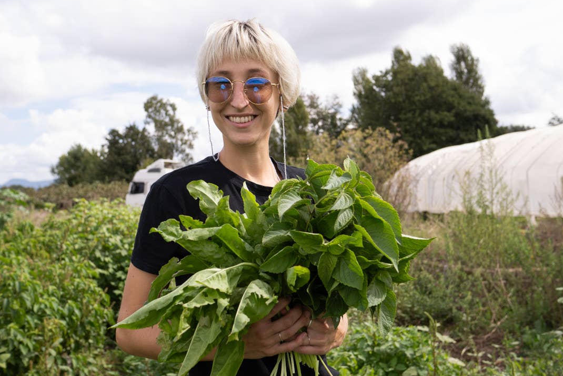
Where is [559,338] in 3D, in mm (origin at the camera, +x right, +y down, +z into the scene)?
(2305, 1249, 4084)

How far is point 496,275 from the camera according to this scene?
18.7 ft

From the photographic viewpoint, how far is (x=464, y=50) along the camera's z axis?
37.0 meters

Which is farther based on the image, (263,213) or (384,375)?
(384,375)

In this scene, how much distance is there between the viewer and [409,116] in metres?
30.7

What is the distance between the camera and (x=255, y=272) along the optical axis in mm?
1310

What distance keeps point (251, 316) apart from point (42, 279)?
3130 millimetres

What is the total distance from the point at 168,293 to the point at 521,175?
1189 centimetres

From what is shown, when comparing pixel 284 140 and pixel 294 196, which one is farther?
pixel 284 140

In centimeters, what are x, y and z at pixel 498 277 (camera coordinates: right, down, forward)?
(248, 102, 566)

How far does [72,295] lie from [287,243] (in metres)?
3.06

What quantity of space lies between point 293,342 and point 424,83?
105 feet

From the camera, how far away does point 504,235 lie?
5.89m

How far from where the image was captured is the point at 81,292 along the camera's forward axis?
152 inches

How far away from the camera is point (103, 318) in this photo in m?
4.01

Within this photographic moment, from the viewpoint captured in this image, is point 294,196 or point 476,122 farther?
point 476,122

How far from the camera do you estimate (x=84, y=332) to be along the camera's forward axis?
3.80 metres

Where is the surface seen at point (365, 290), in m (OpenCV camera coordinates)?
(0.22, 0.26, 1.27)

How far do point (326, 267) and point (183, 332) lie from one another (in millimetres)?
377

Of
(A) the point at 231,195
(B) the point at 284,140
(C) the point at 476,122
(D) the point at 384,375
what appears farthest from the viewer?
(C) the point at 476,122

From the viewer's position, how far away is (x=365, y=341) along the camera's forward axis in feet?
11.3

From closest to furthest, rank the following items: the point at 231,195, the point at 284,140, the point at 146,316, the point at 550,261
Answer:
1. the point at 146,316
2. the point at 231,195
3. the point at 284,140
4. the point at 550,261

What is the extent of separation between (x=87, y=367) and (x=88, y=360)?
0.06 m
